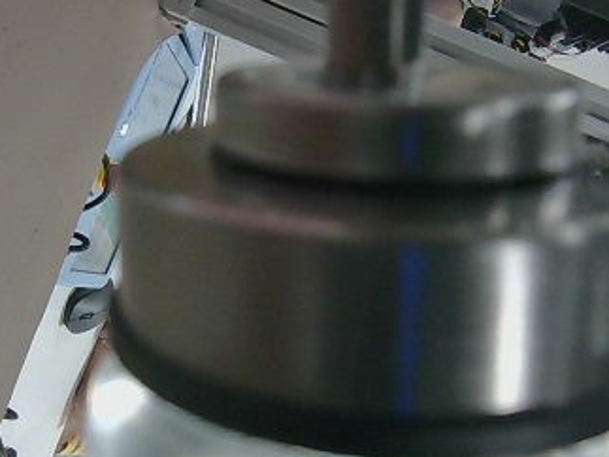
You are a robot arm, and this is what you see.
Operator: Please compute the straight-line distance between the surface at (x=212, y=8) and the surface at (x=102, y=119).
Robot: 4.0 in
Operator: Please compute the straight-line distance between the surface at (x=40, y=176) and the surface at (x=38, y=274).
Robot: 3.8 in
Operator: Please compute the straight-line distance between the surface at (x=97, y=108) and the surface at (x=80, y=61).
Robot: 2.6 in
